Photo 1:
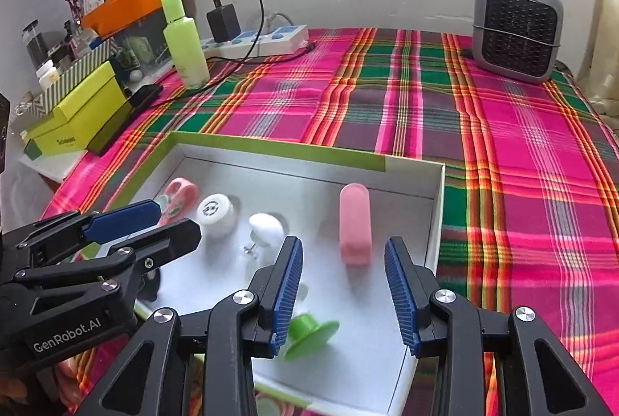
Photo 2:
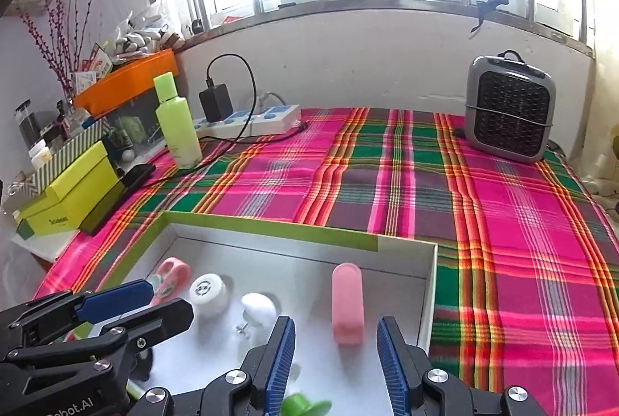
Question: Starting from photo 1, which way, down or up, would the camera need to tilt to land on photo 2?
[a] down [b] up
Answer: b

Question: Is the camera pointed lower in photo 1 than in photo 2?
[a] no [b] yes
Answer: b

